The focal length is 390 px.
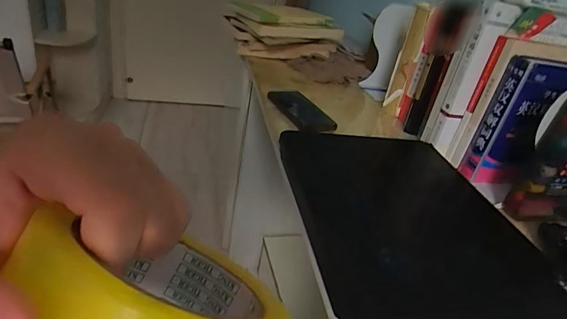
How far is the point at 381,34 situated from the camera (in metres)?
0.84

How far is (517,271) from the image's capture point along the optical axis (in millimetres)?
418

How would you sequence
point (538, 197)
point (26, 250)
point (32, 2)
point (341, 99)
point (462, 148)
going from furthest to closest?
point (32, 2), point (341, 99), point (462, 148), point (538, 197), point (26, 250)

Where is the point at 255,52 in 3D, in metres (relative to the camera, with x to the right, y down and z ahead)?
(-0.072, -0.274, 0.984)

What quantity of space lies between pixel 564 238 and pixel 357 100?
49.4 centimetres

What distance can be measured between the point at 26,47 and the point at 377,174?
1773 millimetres

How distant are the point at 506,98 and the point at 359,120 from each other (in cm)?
38.7

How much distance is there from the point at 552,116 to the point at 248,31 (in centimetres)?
70.8

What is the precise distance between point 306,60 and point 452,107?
17.41 inches

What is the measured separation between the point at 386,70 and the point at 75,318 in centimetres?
84.8

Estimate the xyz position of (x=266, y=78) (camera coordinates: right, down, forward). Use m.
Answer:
(-0.041, -0.196, 0.929)

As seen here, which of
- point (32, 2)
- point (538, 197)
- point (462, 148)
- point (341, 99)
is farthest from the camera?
point (32, 2)

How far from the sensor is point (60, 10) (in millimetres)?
1836

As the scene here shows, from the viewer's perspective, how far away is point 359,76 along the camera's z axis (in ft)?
3.03

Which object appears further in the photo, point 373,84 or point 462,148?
point 373,84

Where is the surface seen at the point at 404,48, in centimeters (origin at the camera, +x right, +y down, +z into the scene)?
(22.4, -20.5, 71.2)

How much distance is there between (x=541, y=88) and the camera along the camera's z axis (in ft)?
1.69

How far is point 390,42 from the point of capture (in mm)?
820

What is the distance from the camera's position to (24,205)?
143mm

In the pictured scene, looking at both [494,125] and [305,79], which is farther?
[305,79]

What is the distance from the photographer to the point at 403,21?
744mm

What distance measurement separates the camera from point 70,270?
123 mm

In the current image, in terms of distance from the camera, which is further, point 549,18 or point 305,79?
point 305,79
